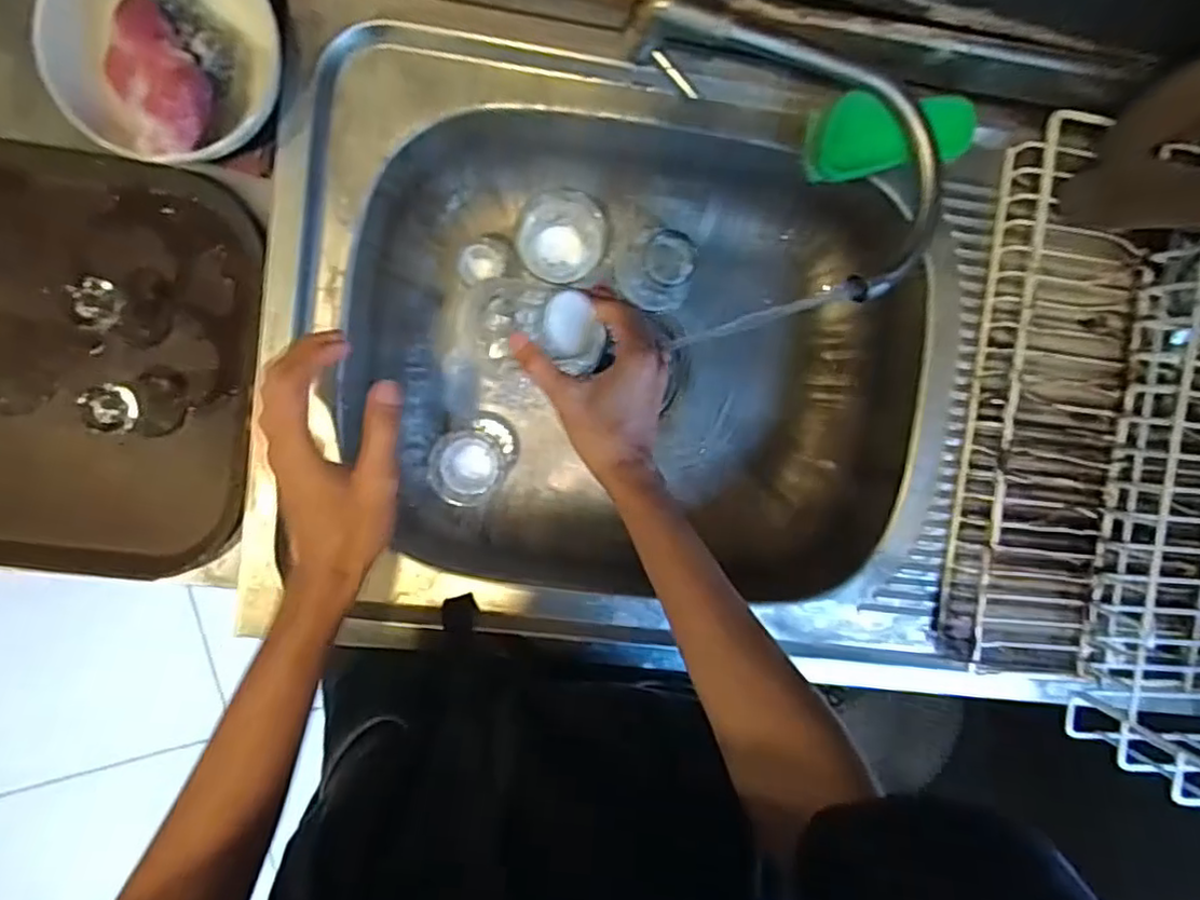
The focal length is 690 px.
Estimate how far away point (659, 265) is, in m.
0.595
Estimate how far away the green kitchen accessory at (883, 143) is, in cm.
51.3
